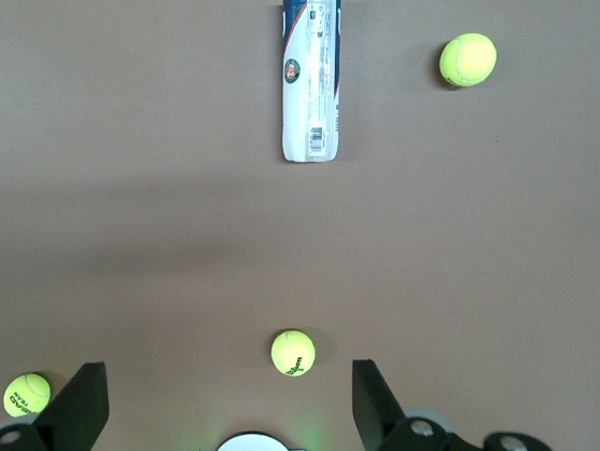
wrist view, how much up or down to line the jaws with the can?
19.6 cm up
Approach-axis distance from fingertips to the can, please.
38.6 cm
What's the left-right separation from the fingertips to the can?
8.4 cm right
